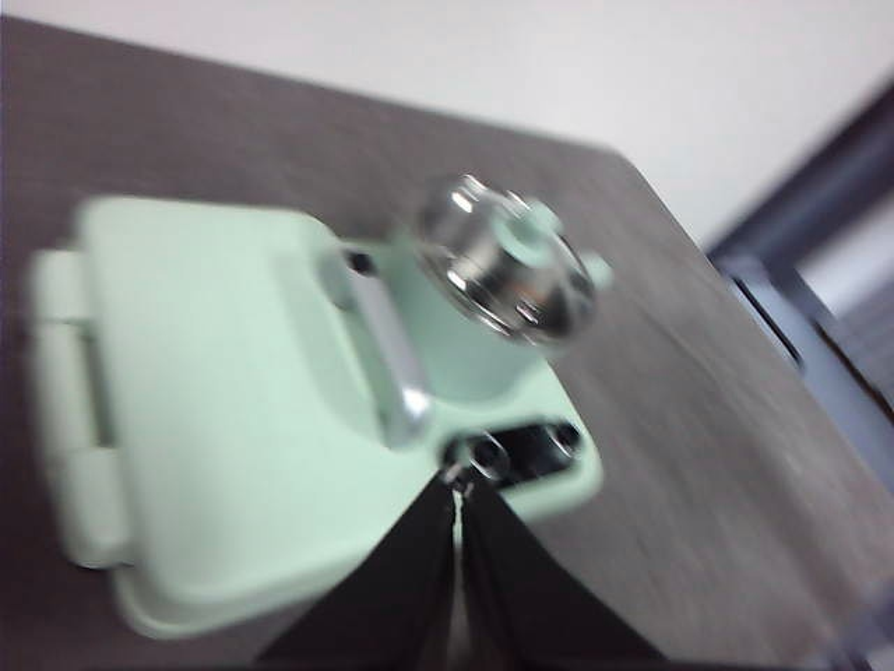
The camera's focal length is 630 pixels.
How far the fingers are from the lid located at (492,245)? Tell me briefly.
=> I estimate 13.3 inches.
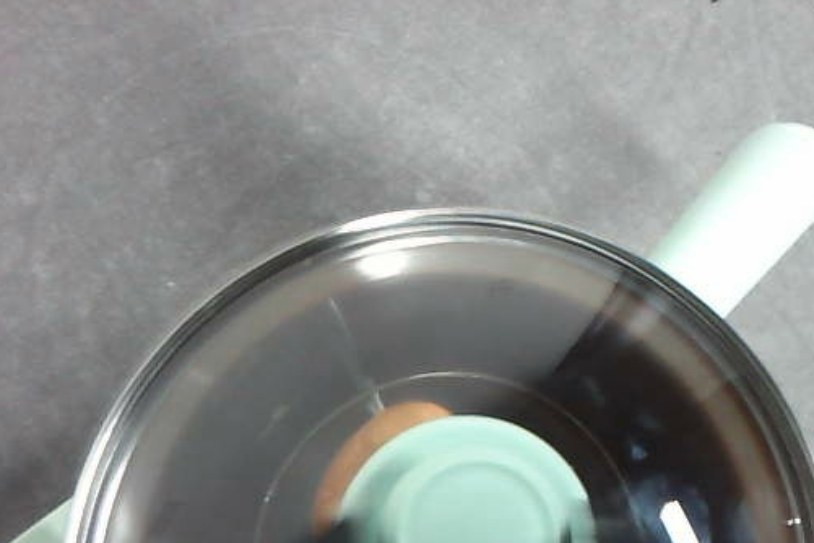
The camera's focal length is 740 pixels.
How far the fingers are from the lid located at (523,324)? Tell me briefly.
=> I estimate 2.6 inches.
